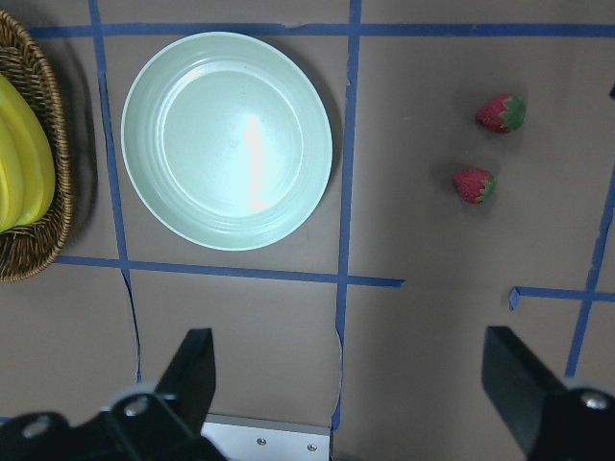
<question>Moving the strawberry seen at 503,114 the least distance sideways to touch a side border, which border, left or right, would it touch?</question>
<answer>right</answer>
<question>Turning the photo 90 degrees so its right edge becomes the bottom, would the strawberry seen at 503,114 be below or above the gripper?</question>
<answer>below</answer>
